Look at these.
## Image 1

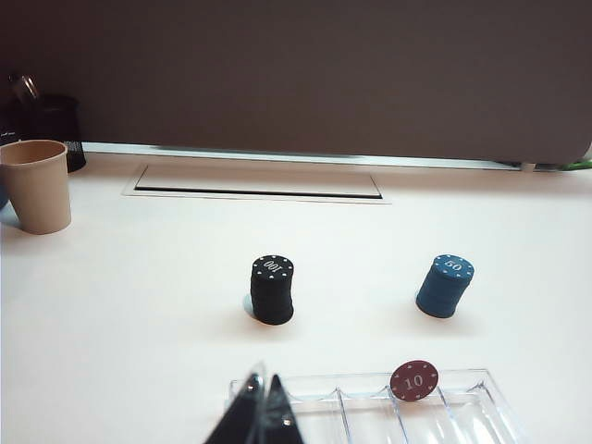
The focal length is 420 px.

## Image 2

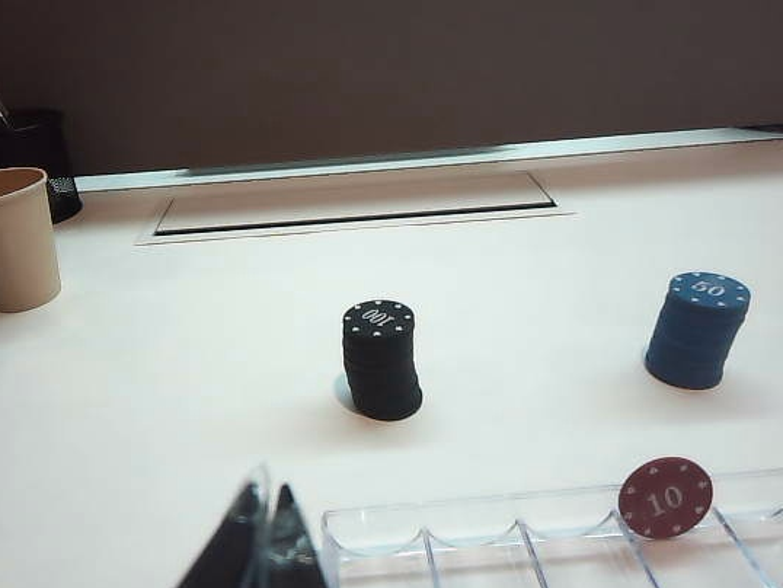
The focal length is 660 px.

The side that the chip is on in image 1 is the right.
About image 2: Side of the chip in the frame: right.
